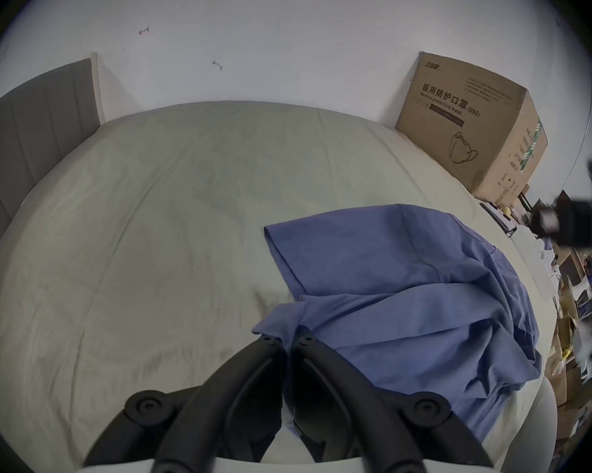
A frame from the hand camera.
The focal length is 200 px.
(1) Compute the depth of the point at <250, 315> in camera coordinates. Report lengths in cm. Tell me briefly.
Solution: It's about 15.3 cm away.
(2) At what distance from the camera does the point at <132, 314> appear, in cm? Tell me briefly.
Solution: 12.5 cm from the camera.
(3) The point at <276, 270> — depth, in cm? Tell me briefly.
Solution: Looks like 18.7 cm.
(4) Compute the depth difference, the point at <429, 108> minus the point at <324, 239>. Report lengths in cm. Tell me briefly.
Solution: Estimated 43.3 cm.
(5) Checking: how far is the point at <135, 320> from the point at <250, 315>, in cm? Tell me briefly.
Solution: It's about 10.7 cm.
